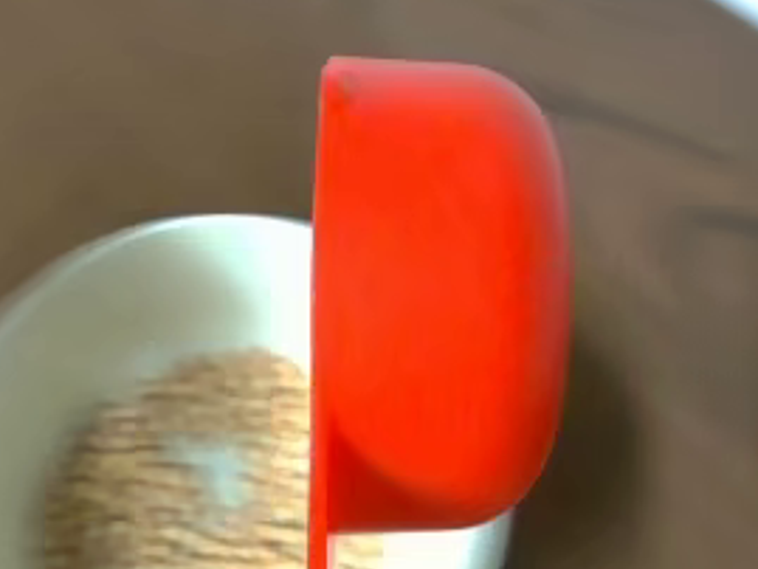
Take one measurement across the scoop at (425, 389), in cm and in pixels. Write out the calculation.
Real size ≈ 2.9 cm
Edges: (313, 388), (561, 392)
Apparent size = √((561 − 313)² + (392 − 388)²) = 248 px
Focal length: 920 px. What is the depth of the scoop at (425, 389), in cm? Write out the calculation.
Distance = focal length × real size / apparent size = 920 × 2.9 / 248 = 10.8 cm
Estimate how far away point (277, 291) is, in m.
0.317
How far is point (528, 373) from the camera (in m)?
0.102
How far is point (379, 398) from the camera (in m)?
0.099
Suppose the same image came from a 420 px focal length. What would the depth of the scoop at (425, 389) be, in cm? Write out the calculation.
Distance = focal length × real size / apparent size = 420 × 2.9 / 248 = 4.9 cm
